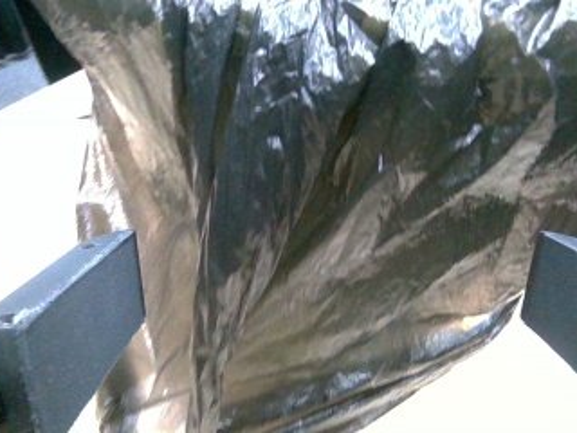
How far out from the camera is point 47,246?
29.3 cm

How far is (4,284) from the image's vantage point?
0.266m

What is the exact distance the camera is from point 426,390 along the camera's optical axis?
0.719 feet

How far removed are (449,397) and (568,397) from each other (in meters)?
0.068

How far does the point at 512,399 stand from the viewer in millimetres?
216

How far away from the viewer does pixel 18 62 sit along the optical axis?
2241 millimetres

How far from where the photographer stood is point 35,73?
2.139 meters

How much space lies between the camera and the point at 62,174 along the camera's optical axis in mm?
360

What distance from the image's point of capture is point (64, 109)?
0.454 meters

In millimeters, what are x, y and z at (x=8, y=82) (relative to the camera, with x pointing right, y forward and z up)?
(-1457, 2053, 699)

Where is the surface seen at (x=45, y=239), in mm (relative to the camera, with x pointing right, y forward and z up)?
(-183, 299, -17)

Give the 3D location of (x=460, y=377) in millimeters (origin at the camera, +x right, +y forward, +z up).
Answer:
(100, 225, -94)

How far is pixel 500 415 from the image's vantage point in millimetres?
209

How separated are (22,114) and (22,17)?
115.2cm
